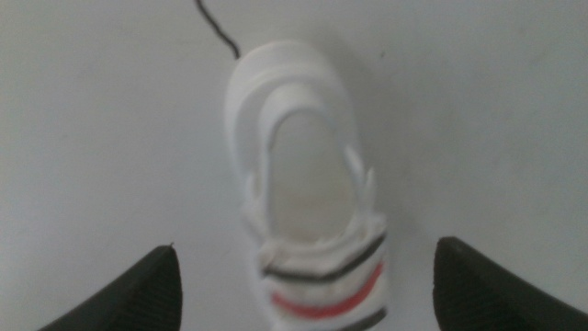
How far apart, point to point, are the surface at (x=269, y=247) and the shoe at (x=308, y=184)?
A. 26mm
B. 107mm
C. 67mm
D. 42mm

A

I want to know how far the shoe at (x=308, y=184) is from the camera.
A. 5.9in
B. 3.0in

A

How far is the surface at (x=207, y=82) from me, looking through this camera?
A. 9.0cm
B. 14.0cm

B

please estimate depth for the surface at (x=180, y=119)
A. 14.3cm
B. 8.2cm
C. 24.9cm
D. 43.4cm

A

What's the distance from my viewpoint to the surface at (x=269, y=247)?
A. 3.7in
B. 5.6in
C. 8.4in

B

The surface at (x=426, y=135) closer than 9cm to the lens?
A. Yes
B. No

B

